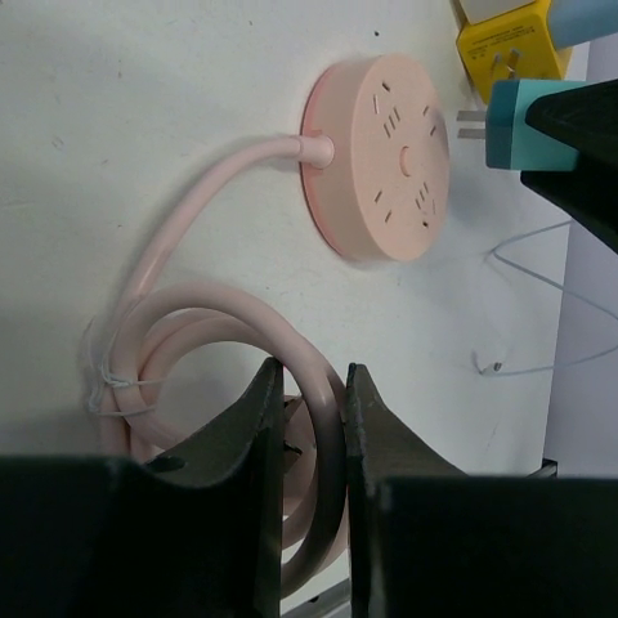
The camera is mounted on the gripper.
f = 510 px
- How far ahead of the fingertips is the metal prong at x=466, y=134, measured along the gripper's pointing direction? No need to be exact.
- Approximately 10 inches.
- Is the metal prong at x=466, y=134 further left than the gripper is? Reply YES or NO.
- NO
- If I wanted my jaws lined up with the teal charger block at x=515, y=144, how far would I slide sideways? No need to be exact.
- From here, 3 inches to the right.
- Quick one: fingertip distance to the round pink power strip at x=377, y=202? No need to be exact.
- 4 inches away.
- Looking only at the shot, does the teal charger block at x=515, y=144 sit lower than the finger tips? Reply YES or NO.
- NO.
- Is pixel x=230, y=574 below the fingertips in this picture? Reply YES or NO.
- YES.
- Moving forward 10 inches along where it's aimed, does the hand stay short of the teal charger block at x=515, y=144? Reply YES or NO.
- NO
